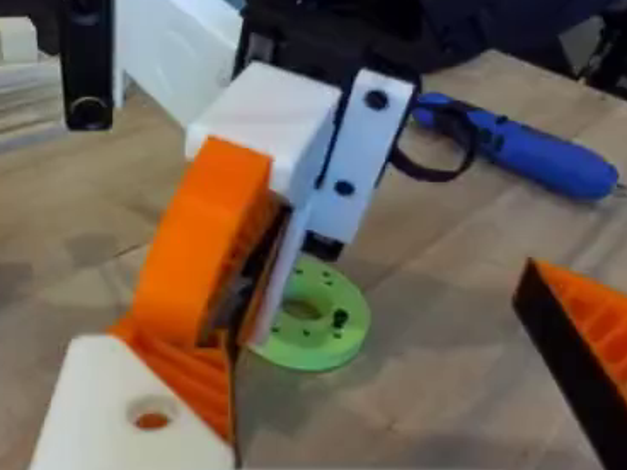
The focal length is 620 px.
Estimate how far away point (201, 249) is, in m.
0.149
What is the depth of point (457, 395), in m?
0.379
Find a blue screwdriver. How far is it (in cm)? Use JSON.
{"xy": [544, 157], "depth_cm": 58.4}
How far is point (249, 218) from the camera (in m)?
0.160
